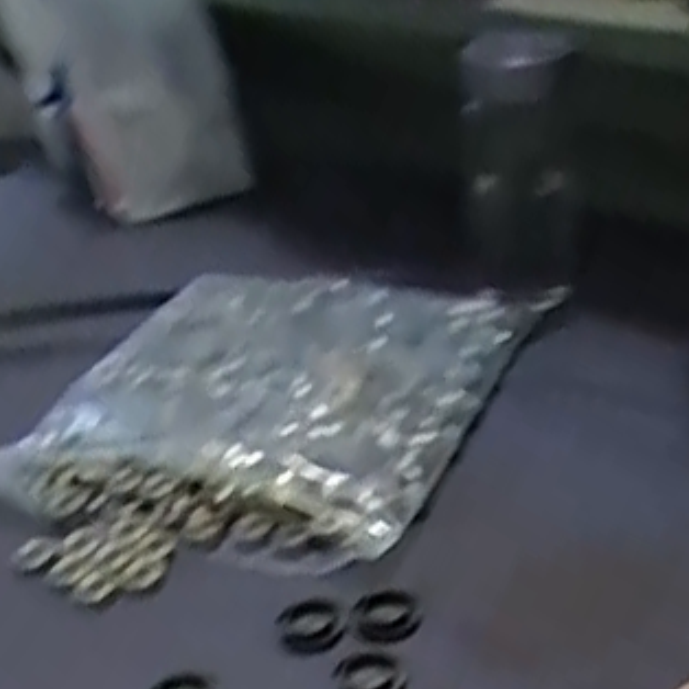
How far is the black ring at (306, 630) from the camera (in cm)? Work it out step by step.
Endpoints: (276, 625), (345, 625)
Physical size ~ 3.3 cm
Size in the image = 345 - 276 = 69 px
Focal length ~ 1250 px
Distance from the camera = focal length * physical size / size in the image = 1250 * 3.3 / 69 = 59.8 cm
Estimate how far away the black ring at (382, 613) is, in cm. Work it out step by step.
Endpoints: (351, 616), (422, 616)
Physical size ~ 3.4 cm
Size in the image = 422 - 351 = 71 px
Distance from the camera = focal length * physical size / size in the image = 1250 * 3.4 / 71 = 59.9 cm
